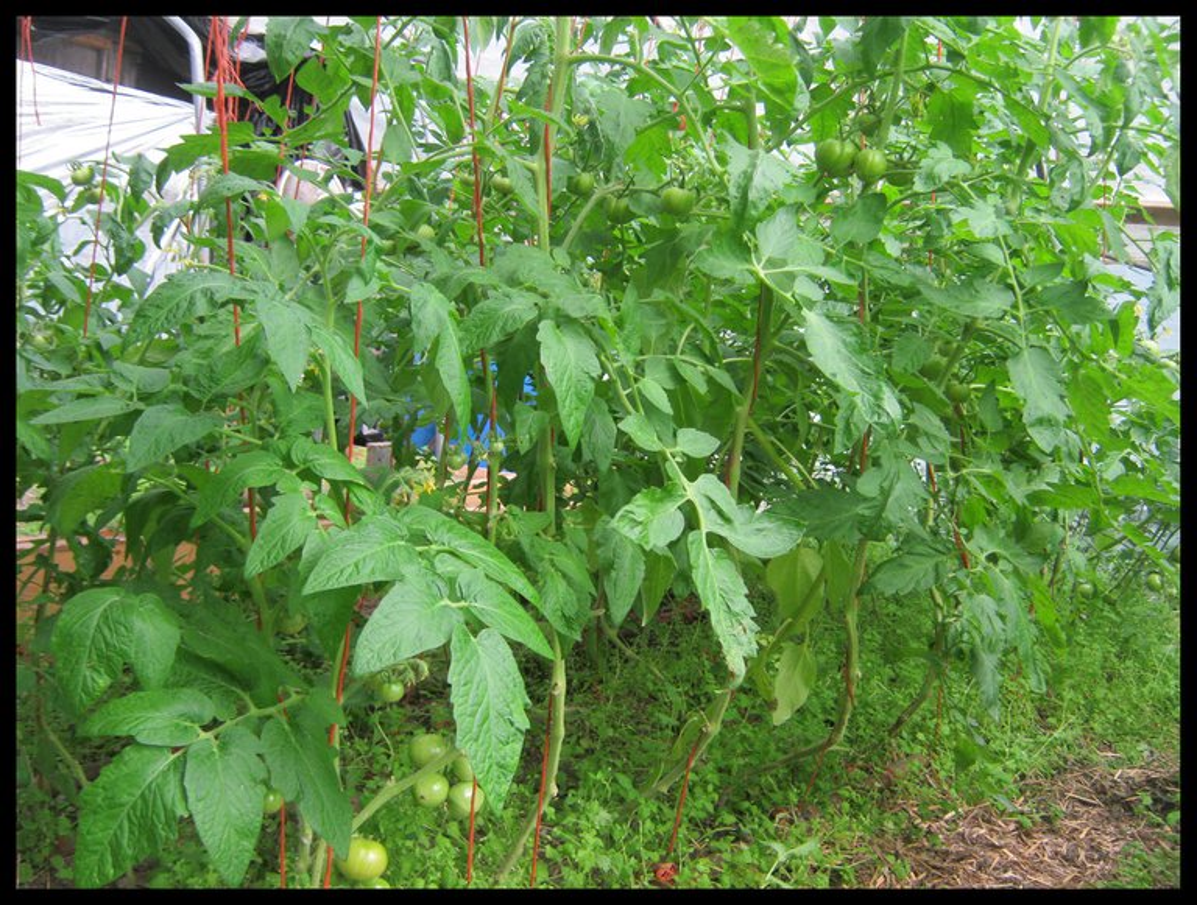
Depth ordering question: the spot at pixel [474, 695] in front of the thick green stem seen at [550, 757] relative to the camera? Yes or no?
yes
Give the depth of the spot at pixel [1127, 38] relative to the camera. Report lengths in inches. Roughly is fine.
63 in
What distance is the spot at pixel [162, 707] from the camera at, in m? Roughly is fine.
1.41 m
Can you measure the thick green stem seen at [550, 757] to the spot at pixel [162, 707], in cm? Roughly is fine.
52 cm
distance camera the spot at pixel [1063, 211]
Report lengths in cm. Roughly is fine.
169 cm
